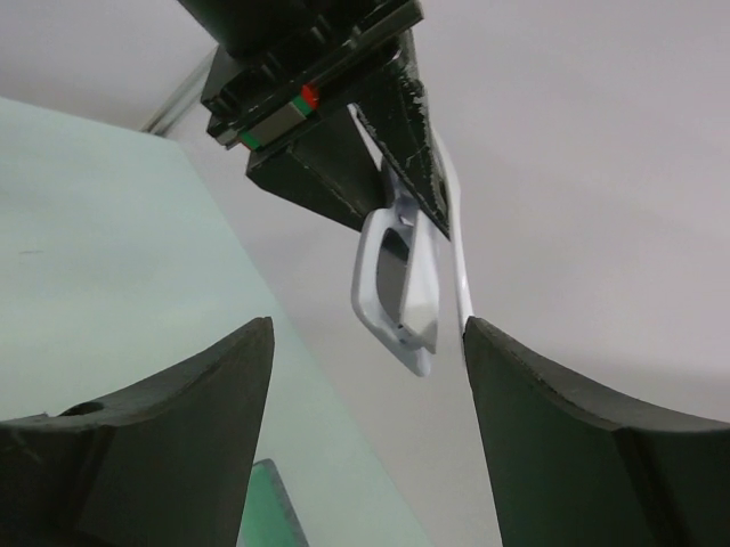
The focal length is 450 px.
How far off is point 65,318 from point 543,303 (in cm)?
63.2

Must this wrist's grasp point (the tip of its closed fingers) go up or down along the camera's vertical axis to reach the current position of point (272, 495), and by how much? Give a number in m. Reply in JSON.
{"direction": "down", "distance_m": 0.210}

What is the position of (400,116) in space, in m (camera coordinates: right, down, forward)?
(0.010, -0.053, 0.147)

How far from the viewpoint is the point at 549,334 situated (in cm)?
69.2

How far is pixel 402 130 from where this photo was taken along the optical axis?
0.151 metres

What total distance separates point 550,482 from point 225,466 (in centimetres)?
7.0

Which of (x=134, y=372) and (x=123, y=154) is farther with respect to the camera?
(x=123, y=154)

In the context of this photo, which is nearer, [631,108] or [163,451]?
[163,451]

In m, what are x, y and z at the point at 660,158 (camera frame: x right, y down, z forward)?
(0.404, -0.164, 0.613)

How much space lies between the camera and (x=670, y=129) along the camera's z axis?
606 mm

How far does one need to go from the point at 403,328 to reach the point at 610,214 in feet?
2.001

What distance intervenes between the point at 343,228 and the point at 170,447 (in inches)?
28.37

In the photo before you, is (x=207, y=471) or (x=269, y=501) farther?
(x=269, y=501)

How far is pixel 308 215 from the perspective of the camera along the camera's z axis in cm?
80.8

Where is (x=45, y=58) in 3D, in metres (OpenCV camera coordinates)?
(-0.460, -0.309, 0.625)

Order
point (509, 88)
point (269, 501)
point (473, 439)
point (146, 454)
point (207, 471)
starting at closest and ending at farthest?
point (146, 454)
point (207, 471)
point (269, 501)
point (509, 88)
point (473, 439)

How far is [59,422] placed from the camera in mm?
63

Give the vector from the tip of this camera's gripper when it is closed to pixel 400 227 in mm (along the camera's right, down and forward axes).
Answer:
(13, -36, 25)

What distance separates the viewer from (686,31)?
59.0 centimetres

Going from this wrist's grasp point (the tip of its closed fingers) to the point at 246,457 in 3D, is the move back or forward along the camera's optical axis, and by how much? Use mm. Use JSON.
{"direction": "back", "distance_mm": 28}

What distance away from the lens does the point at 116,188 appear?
0.646 m

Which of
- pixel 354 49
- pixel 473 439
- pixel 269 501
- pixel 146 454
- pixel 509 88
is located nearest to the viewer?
pixel 146 454

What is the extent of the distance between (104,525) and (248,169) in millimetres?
126

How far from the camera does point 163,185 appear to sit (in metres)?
0.744

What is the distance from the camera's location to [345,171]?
17.3cm

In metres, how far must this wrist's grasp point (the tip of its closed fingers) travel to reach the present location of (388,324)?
0.008

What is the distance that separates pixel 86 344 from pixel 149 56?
20.07 inches
